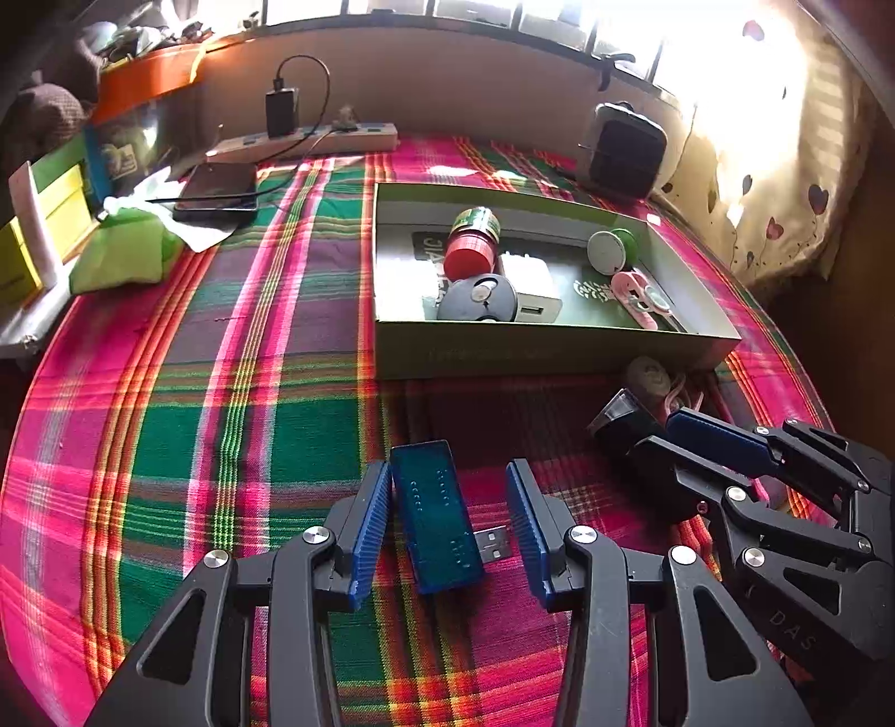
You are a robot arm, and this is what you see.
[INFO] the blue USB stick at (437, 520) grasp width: 22 mm
